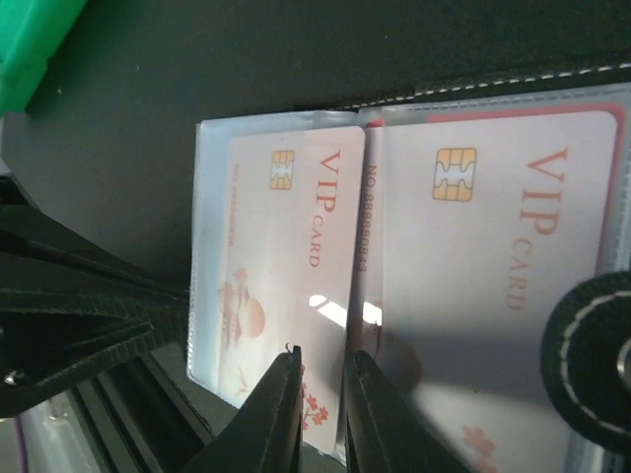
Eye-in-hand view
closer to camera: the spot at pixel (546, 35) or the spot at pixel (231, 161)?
The spot at pixel (546, 35)
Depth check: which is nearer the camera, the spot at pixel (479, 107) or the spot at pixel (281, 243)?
The spot at pixel (479, 107)
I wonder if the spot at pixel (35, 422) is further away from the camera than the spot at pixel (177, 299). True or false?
True
